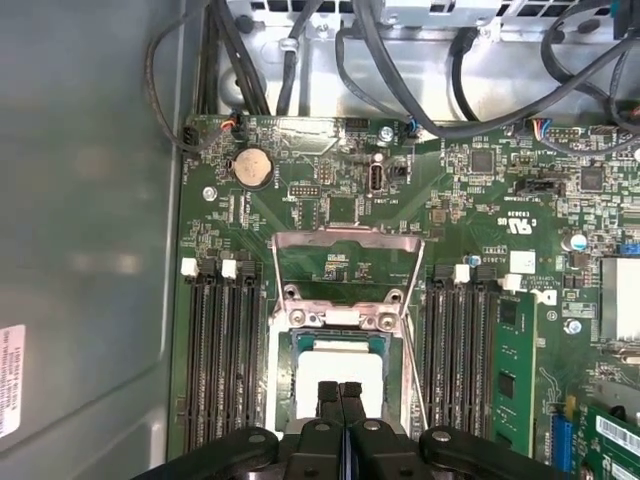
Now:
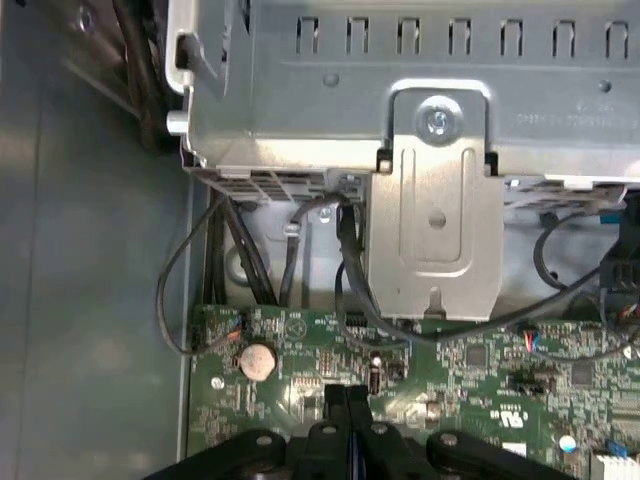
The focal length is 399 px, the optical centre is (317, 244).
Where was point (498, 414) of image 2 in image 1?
[506, 221]
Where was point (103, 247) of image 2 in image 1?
out of view
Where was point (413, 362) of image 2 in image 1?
[416, 169]
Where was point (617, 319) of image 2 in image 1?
[628, 117]
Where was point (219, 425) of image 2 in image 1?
[211, 239]
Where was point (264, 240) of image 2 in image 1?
[260, 62]
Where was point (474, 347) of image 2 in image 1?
[480, 152]
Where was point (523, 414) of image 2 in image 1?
[532, 221]
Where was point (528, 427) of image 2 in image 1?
[537, 234]
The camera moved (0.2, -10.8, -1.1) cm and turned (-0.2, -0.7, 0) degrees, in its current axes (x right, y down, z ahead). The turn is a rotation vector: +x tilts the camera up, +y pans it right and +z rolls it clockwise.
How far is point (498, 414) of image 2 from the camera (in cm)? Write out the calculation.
Match in image 1: (506, 221)
Lens distortion: small
With the camera's turn undone = (506, 221) rotated by (0.2, 0.7, 0) degrees = (512, 219)
Disparity in y = 219 - 414 = -195 px
Pixels from centre = 219 - 244 = -25 px
Depth = (focal length * move down - pixels from centre * move ahead) / disparity = (399 * (-10.8) - (-25) * (-1.1)) / (-195) = (-4309.2 - 27.5) / (-195) = -4336.7 / (-195) = 22.2 cm
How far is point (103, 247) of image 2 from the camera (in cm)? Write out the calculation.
Match in image 1: out of view, so can't triangulate
Depth: about 14.3 cm
